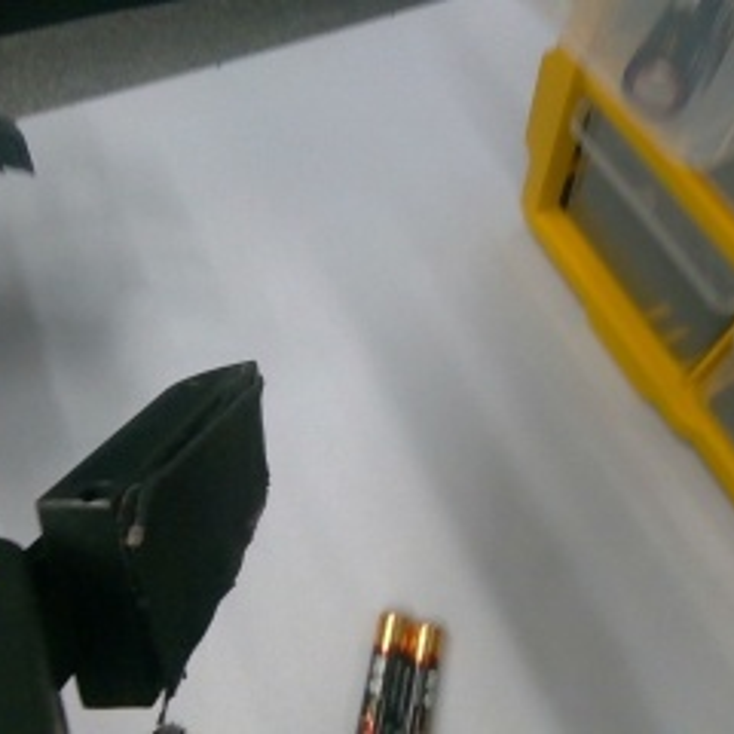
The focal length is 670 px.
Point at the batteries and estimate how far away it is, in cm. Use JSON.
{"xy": [402, 680], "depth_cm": 26.8}
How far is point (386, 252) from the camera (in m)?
0.375
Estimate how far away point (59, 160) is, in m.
0.385
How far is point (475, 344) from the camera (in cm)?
35.4
